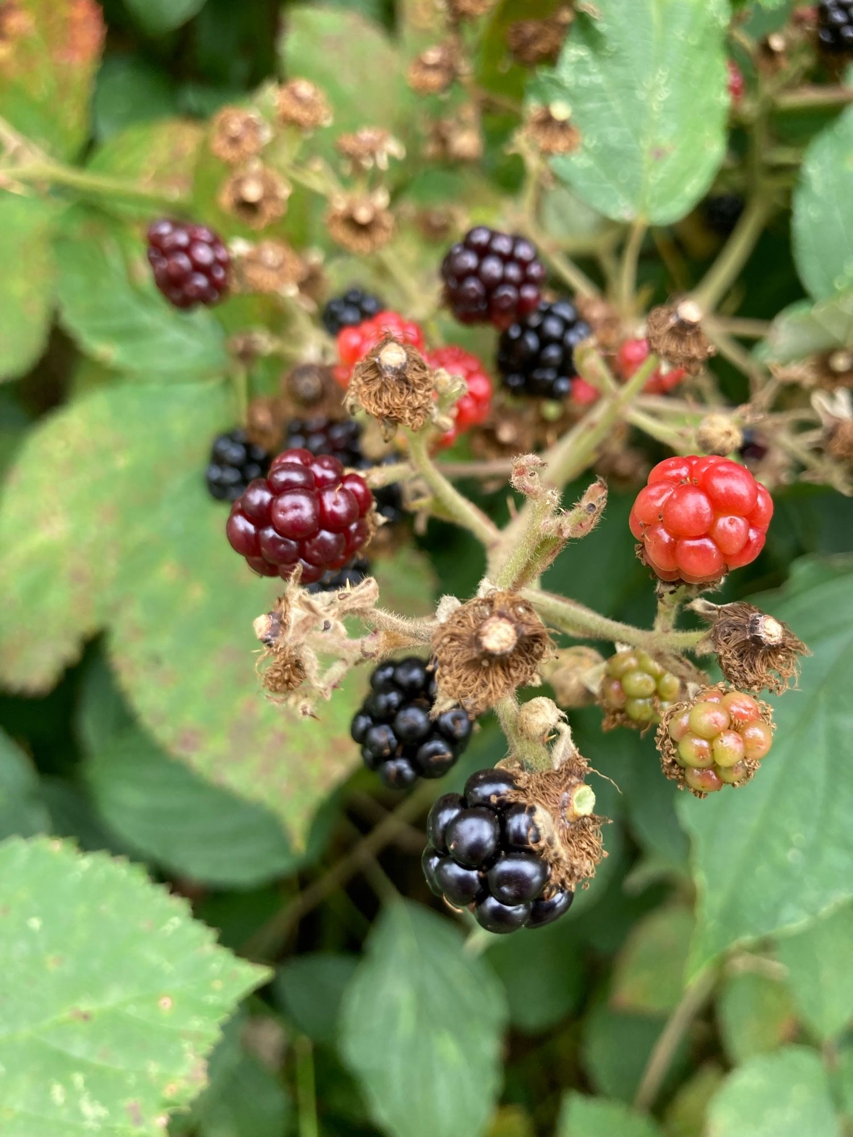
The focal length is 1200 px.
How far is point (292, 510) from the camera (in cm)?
14.5
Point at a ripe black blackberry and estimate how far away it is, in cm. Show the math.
Pixel: (490, 856)
Endpoints: (456, 793), (530, 926)
Size in pixels = sqrt((530 - 456)^2 + (926 - 793)^2) = 152 px
Physical size: about 1.7 cm
Depth = focal length * physical size / size in pixels = 1200 * 1.7 / 152 = 13.4 cm
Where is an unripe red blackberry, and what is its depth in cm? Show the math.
Pixel: (301, 517)
Endpoints: (231, 544), (369, 491)
Size in pixels = sqrt((369 - 231)^2 + (544 - 491)^2) = 148 px
Physical size: about 1.8 cm
Depth = focal length * physical size / size in pixels = 1200 * 1.8 / 148 = 14.6 cm
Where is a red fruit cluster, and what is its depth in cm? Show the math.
Pixel: (700, 518)
Endpoints: (633, 534), (772, 501)
Size in pixels = sqrt((772 - 633)^2 + (534 - 501)^2) = 143 px
Physical size: about 1.7 cm
Depth = focal length * physical size / size in pixels = 1200 * 1.7 / 143 = 14.3 cm
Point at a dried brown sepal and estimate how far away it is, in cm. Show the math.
Pixel: (488, 649)
Endpoints: (444, 696), (531, 606)
Size in pixels = sqrt((531 - 444)^2 + (696 - 606)^2) = 125 px
Physical size: about 1.4 cm
Depth = focal length * physical size / size in pixels = 1200 * 1.4 / 125 = 13.4 cm
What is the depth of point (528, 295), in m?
0.18
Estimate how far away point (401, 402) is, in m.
0.15
